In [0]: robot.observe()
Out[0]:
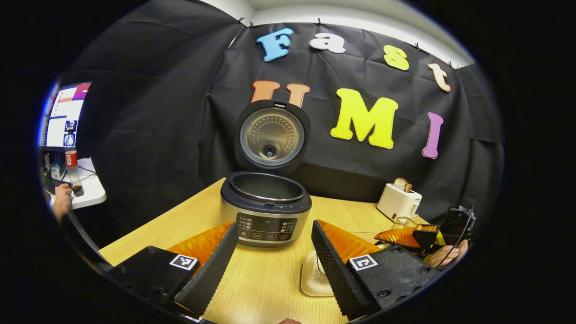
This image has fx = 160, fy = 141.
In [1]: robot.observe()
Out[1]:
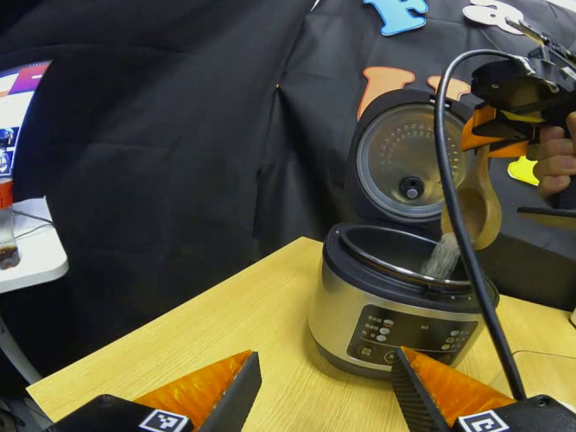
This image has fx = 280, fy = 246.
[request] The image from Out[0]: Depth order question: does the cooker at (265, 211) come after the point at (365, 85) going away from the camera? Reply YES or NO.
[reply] NO
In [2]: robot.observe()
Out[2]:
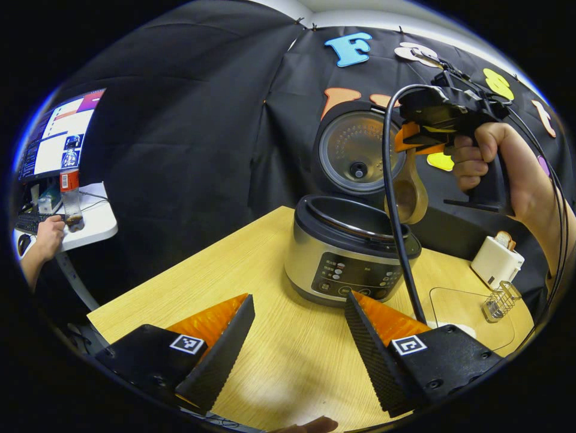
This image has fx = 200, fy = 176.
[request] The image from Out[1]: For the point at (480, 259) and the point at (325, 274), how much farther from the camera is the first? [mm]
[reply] Looks like 306 mm.
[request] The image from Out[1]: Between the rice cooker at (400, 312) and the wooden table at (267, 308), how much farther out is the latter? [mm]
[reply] Around 170 mm deeper.
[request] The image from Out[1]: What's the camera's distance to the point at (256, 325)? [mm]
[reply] 316 mm, roughly.
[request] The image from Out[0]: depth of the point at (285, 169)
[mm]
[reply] Approximately 461 mm.
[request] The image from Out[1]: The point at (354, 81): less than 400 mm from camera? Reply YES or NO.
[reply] NO
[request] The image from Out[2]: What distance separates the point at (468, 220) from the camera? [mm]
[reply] It's about 453 mm away.
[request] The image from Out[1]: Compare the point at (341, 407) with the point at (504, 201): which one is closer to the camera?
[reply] The nearer one is the point at (341, 407).
